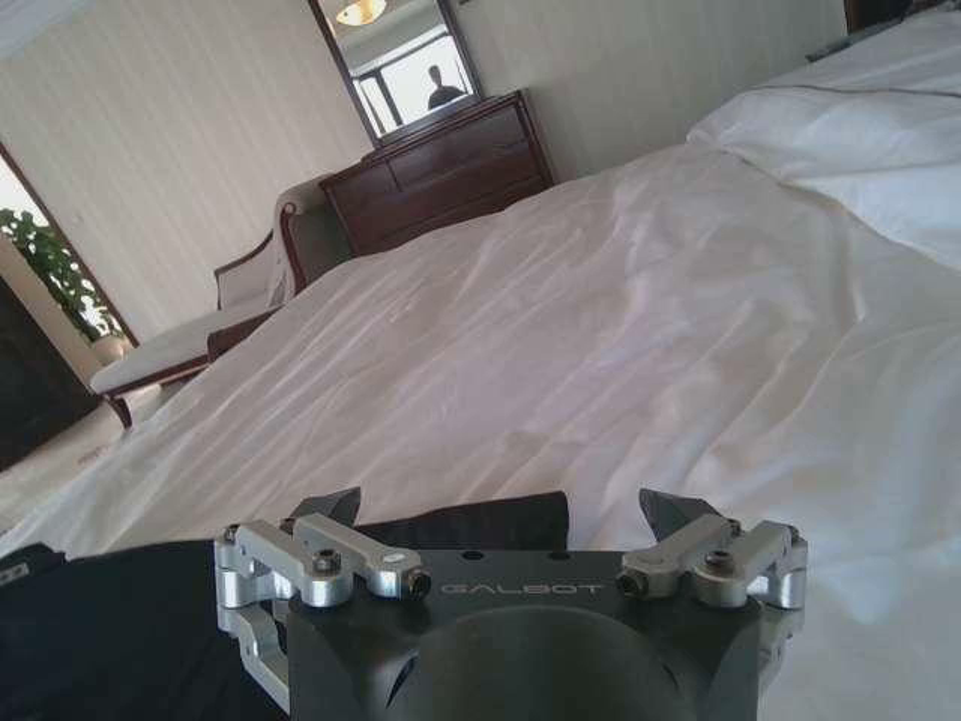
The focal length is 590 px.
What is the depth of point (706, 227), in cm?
74.8
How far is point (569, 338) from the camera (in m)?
0.642
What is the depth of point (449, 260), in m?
1.207
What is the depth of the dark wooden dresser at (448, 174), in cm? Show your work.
Actual size: about 113.0 cm
Opposite edges: (343, 223), (536, 135)
Size in pixels = sqrt((536 - 343)^2 + (223 - 135)^2) = 212 px
Depth = focal length * actual size / size in pixels = 590 * 113.0 / 212 = 314.5 cm
